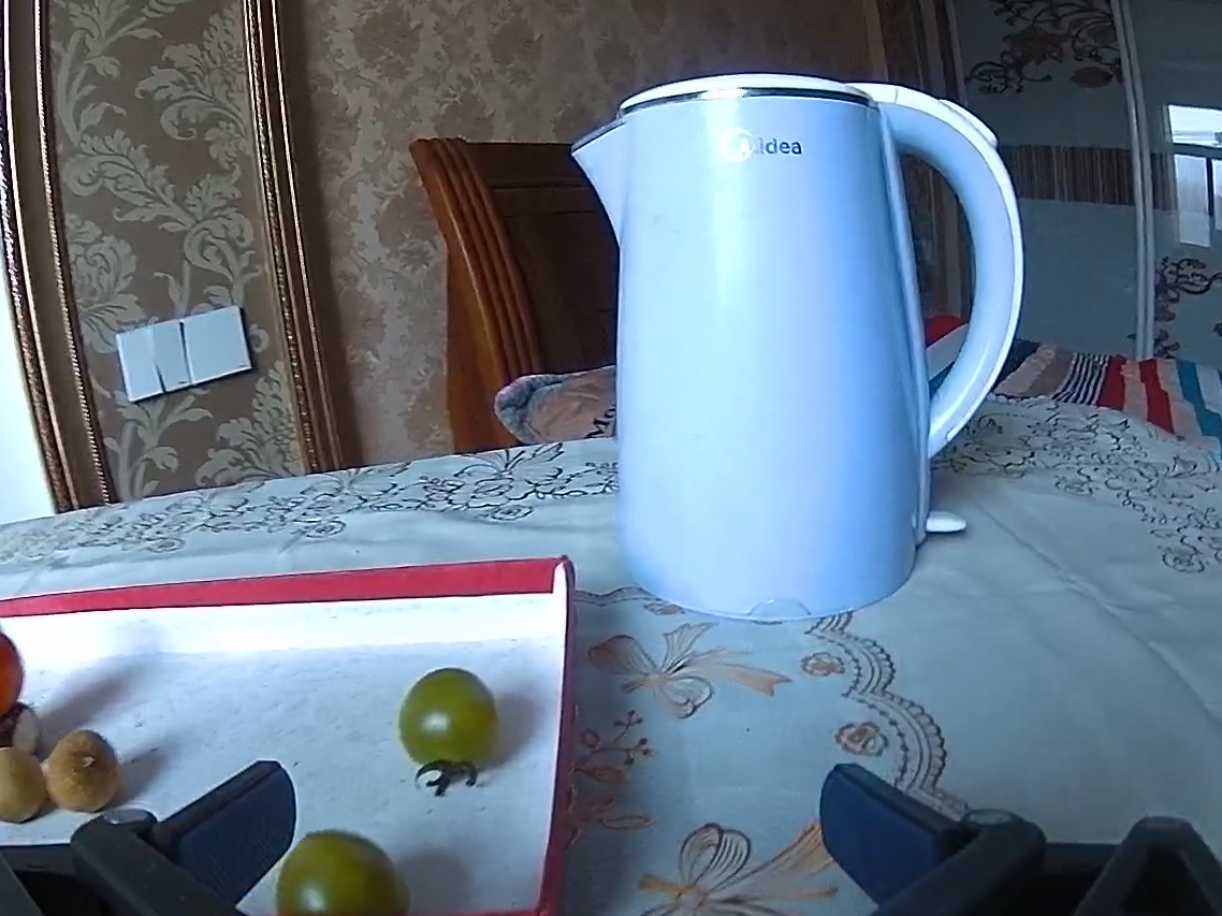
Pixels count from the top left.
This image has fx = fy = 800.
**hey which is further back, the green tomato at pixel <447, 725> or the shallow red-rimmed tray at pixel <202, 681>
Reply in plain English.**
Checking the green tomato at pixel <447, 725> against the shallow red-rimmed tray at pixel <202, 681>, the farther from the camera turns out to be the shallow red-rimmed tray.

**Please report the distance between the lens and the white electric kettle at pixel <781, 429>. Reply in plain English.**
The white electric kettle at pixel <781, 429> sits 322mm from the camera.

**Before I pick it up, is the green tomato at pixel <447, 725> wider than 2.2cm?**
yes

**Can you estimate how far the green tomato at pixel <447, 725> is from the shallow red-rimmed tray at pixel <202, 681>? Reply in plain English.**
From the shallow red-rimmed tray at pixel <202, 681> to the green tomato at pixel <447, 725> it is 148mm.

